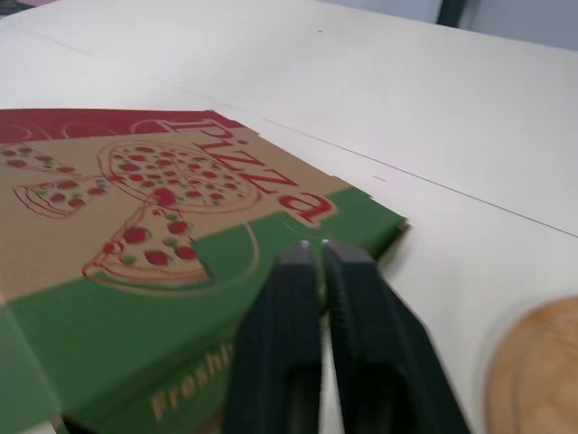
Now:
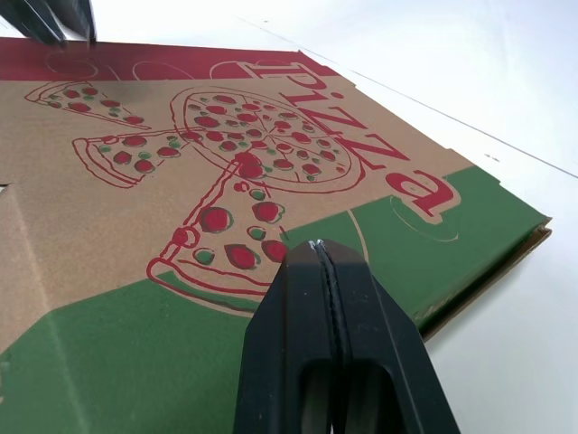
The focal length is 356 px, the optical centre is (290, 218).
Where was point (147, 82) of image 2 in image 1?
[76, 140]
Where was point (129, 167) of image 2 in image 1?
[63, 204]
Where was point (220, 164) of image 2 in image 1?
[141, 197]
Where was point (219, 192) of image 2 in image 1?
[139, 216]
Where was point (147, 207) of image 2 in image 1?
[80, 230]
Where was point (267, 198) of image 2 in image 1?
[179, 218]
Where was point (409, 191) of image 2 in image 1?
[295, 207]
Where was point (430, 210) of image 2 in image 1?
[311, 218]
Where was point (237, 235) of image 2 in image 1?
[154, 244]
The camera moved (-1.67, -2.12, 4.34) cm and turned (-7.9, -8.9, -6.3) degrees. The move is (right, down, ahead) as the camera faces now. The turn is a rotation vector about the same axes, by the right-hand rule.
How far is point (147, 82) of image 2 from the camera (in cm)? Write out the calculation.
Match in image 1: (76, 140)
Lens distortion: small
With the camera's turn undone = (76, 140) rotated by (7.9, 8.9, 6.3) degrees = (150, 75)
Shift in y = 75 - 82 = -7 px, too small to triangulate
Depth by eye ≈ 18.1 cm
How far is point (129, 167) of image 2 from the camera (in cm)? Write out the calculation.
Match in image 1: (63, 204)
Lens distortion: small
With the camera's turn undone = (63, 204) rotated by (7.9, 8.9, 6.3) degrees = (136, 137)
Shift in y = 137 - 167 = -30 px
Pixels from centre = 137 - 218 = -81 px
Depth = (focal length × move down - pixels from centre × move ahead) / shift = (356 × (-2.12) - (-81) × 4.34) / (-30) = (-754.72 - (-351.54)) / (-30) = -403.18 / (-30) = 13.4 cm
